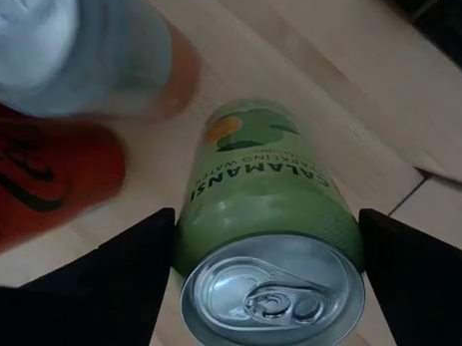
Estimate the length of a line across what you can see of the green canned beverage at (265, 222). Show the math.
Real span: about 5.5 cm
Edge pixels: (178, 222), (357, 222)
Span in pixels = 357 - 178 = 179 px
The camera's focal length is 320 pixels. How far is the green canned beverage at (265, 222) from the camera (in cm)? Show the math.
Distance = focal length * real span / span in pixels = 320 * 5.5 / 179 = 9.8 cm
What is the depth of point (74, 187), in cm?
16.9
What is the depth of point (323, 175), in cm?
11.4
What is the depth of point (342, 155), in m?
0.210
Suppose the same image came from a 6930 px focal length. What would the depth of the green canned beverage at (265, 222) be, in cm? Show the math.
Distance = focal length * real span / span in pixels = 6930 * 5.5 / 179 = 212.9 cm
